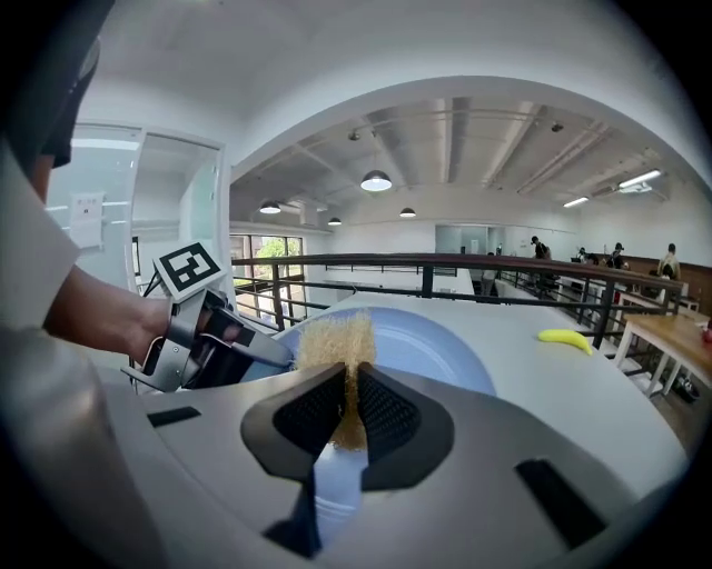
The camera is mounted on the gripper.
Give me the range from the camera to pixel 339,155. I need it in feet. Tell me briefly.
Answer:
It's about 12.4 feet away.
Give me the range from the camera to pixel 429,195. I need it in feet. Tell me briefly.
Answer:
It's about 18.4 feet away.
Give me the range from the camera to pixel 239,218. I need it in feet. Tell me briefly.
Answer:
It's about 14.6 feet away.
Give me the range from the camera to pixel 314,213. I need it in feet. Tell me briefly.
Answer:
It's about 17.2 feet away.
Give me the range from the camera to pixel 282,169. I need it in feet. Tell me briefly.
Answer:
It's about 13.5 feet away.
